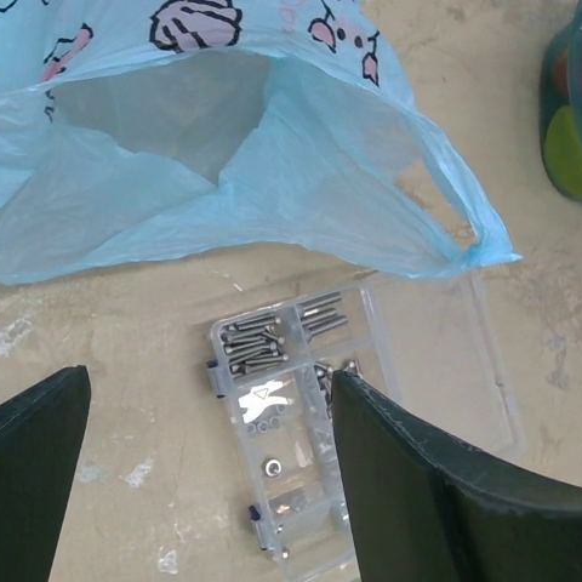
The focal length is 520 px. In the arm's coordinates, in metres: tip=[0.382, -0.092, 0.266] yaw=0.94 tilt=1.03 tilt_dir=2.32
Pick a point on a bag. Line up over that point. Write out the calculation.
Bag: at (150, 130)
Spot straight below the gripper: (121, 379)
Gap right in the image ≈ 0.012 m
Gap up in the image ≈ 0.185 m
Image right, in the arm's axes = (cos(yaw), sin(yaw)) = (cos(0.94), sin(0.94)) = (0.590, 0.808)
Image up, in the arm's axes = (-sin(yaw), cos(yaw)) = (-0.808, 0.590)
Move = gap right × image right + gap up × image up = 0.012 × (0.590, 0.808) + 0.185 × (-0.808, 0.590) = (-0.142, 0.119) m
Target = tip + move = (0.382, -0.092) + (-0.142, 0.119) = (0.240, 0.027) m
Length of the move = √((-0.142)² + 0.119²) = 0.185 m
Lined up before the move (within 0.02 m)? 0.185 ≥ 0.02, so no
